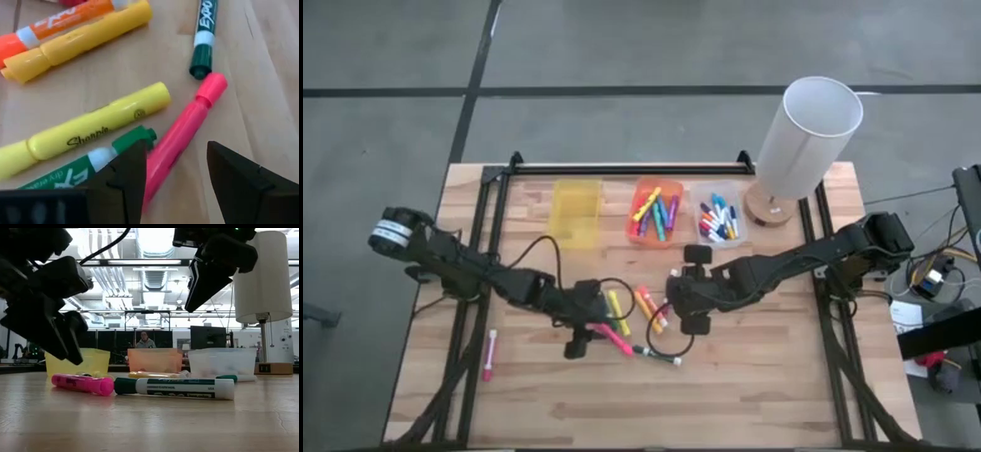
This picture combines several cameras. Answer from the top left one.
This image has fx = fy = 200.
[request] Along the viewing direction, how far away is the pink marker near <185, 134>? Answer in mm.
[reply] 138
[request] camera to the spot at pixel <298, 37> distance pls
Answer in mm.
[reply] 201
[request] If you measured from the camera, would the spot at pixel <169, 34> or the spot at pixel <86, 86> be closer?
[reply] spot at pixel <86, 86>
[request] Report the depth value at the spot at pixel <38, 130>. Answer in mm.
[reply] 142
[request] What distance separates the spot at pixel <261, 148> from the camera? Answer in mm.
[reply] 153
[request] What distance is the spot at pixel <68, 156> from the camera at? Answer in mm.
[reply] 137
